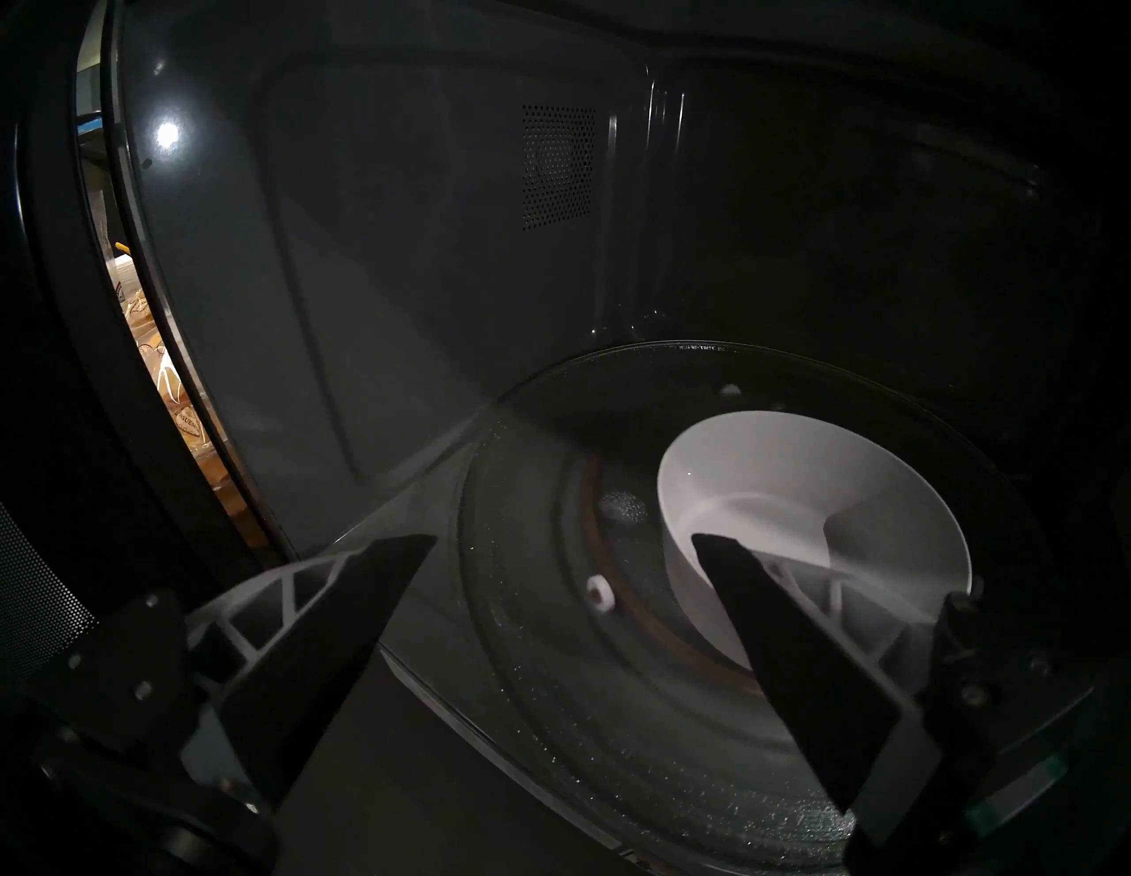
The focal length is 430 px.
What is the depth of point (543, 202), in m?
0.244
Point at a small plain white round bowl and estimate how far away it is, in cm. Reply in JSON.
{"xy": [814, 489], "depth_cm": 19.6}
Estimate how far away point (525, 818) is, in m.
0.150
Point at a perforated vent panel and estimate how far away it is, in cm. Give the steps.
Location: (559, 166)
Endpoints: (558, 106), (558, 221)
Apparent span = 221 - 106 = 115 px
True span ≈ 6.4 cm
Depth = focal length · true span / apparent span = 430 · 6.4 / 115 = 23.9 cm
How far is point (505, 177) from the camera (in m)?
0.211
